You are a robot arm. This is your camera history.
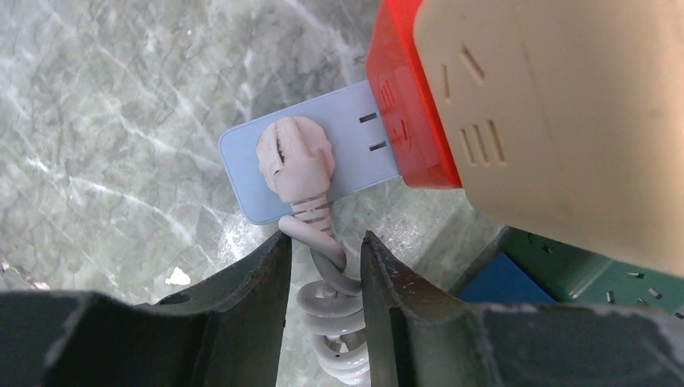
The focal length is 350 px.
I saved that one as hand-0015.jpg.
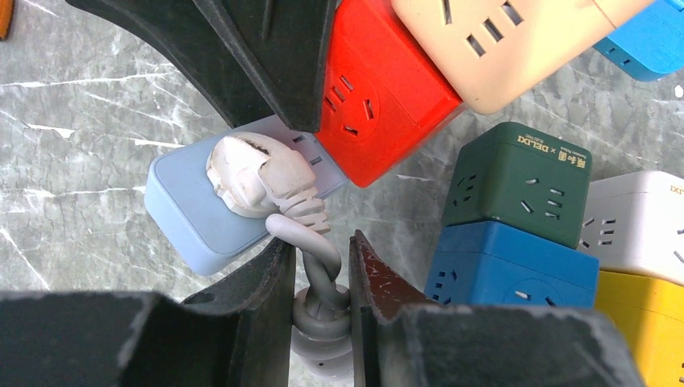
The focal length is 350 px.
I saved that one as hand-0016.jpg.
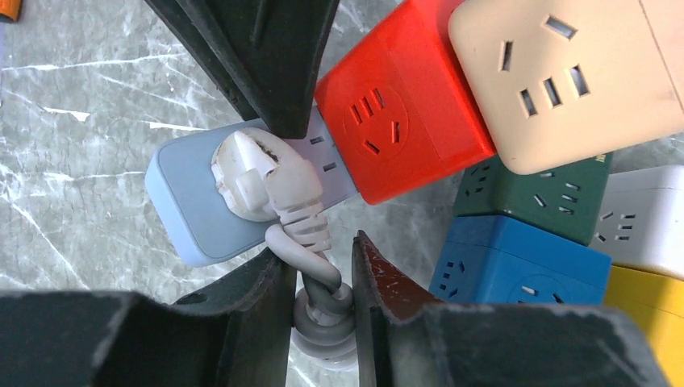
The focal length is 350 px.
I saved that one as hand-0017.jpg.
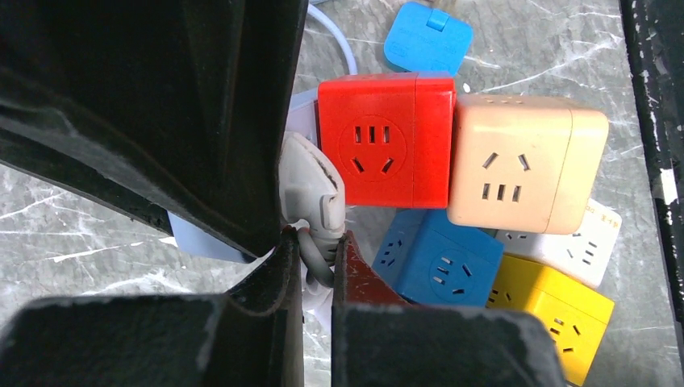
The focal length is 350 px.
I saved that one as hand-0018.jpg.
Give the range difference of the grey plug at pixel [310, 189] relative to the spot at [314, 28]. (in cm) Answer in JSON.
{"value_cm": -19.0}
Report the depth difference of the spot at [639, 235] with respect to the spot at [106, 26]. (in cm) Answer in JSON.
{"value_cm": 23.9}
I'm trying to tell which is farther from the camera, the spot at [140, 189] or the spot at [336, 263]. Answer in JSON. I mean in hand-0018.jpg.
{"value": "spot at [336, 263]"}
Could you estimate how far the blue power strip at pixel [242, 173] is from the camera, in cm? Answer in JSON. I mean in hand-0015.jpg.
{"value_cm": 17.0}
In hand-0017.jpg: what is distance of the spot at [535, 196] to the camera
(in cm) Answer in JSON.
{"value_cm": 16.8}
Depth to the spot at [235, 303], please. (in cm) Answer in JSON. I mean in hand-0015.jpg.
{"value_cm": 7.2}
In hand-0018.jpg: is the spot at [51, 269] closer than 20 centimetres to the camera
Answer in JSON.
{"value": false}
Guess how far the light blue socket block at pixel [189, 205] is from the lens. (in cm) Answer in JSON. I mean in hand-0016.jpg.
{"value_cm": 12.2}
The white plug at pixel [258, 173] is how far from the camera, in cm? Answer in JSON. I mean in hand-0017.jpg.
{"value_cm": 11.1}
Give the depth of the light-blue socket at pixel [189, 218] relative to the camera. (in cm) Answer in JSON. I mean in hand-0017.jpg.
{"value_cm": 11.1}
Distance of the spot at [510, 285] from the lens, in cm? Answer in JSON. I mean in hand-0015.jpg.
{"value_cm": 17.3}
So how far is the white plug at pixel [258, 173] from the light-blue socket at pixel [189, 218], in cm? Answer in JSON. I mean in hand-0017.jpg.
{"value_cm": 2.6}
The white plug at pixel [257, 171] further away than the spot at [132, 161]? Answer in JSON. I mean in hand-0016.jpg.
{"value": false}
